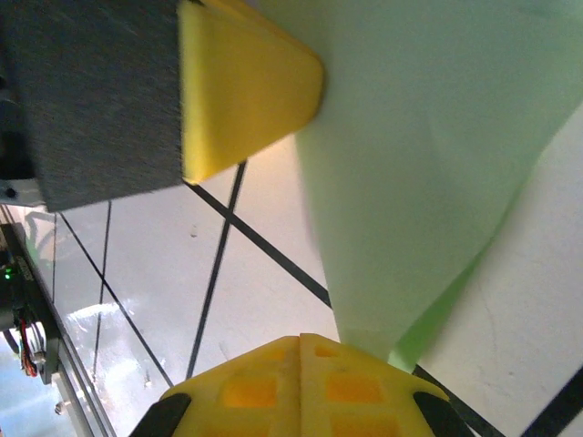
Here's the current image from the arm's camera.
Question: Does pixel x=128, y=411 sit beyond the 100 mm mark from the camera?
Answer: yes

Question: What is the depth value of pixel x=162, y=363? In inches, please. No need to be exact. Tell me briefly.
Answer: In this image, the depth of pixel x=162, y=363 is roughly 7 in.

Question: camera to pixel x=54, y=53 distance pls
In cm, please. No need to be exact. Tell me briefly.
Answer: In camera coordinates, pixel x=54, y=53 has a depth of 6 cm.

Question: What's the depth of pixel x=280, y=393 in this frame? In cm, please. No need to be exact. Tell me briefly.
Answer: From where the picture was taken, pixel x=280, y=393 is about 6 cm away.

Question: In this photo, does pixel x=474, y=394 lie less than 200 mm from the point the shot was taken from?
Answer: yes

